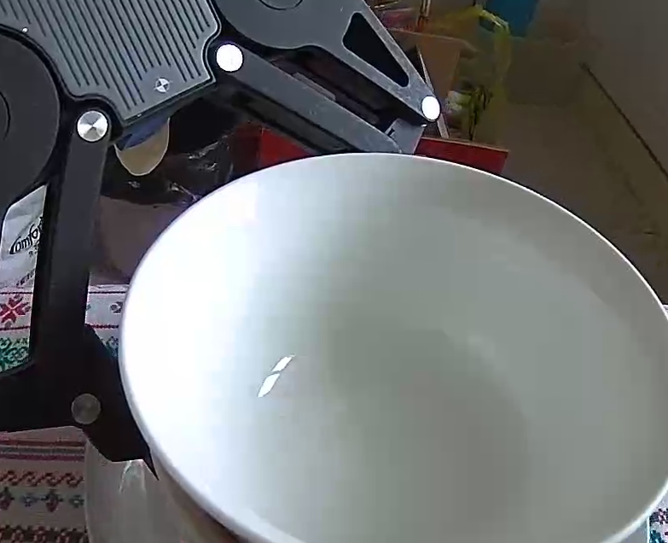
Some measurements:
(1) Camera distance of the surface at x=247, y=285? Report lengths in centimeters.
Solution: About 13.8 centimeters.
(2) From where this photo was taken, how far away is the surface at x=446, y=534? Report lengths in centimeters.
Solution: About 12.1 centimeters.
(3) i need the depth for the surface at x=56, y=143
Report lengths in centimeters.
Solution: About 13.2 centimeters.
(4) Give me the depth of the surface at x=474, y=519. Report lengths in centimeters.
Solution: About 12.2 centimeters.
(5) Compute the depth of the surface at x=347, y=68 in camera coordinates. Report lengths in centimeters.
Solution: About 17.4 centimeters.
(6) between the surface at x=278, y=218 and the surface at x=490, y=21 which is further from camera
Solution: The surface at x=490, y=21.
(7) Please determine how far apart the surface at x=278, y=218 and the surface at x=247, y=285 are. Report lengths in centimeters.
Solution: About 1.6 centimeters.
(8) How far would I have to move to get from the surface at x=446, y=534 to the surface at x=490, y=21 in a straight line? Report lengths in centimeters.
Solution: About 116.5 centimeters.
